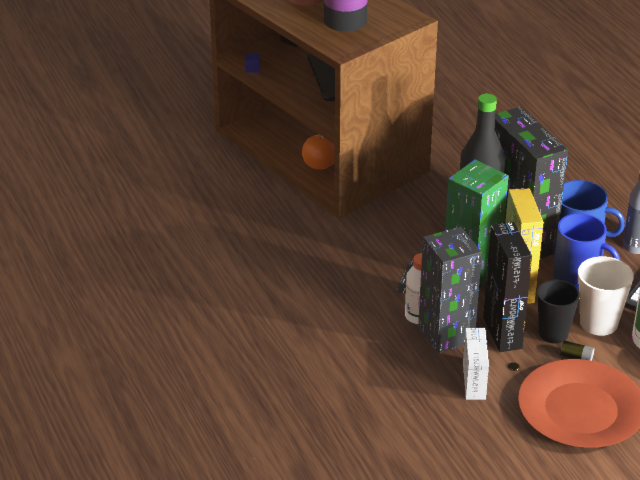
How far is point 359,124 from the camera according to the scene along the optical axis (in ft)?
9.271

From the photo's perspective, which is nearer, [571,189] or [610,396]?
[610,396]

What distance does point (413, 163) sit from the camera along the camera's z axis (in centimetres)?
298.6

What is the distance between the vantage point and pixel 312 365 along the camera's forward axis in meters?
2.612

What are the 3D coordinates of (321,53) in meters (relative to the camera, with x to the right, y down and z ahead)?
(0.003, -0.317, 2.747)

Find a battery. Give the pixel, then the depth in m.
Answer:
(576, 351), 2.607 m

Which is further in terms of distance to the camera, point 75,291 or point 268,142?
point 268,142

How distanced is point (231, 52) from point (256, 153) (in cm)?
19.5

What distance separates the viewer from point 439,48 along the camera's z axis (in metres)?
3.378

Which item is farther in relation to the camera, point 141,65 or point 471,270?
point 141,65

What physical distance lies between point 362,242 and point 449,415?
45.3 centimetres

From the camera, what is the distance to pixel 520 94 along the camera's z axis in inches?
127.59

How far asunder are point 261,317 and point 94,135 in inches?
24.93

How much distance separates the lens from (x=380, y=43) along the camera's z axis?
2770 mm

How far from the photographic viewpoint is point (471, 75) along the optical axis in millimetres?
3296

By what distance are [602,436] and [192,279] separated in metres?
0.758

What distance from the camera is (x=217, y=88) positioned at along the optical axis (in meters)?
3.065

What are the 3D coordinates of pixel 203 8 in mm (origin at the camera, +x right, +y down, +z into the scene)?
(-253, -502, 3506)
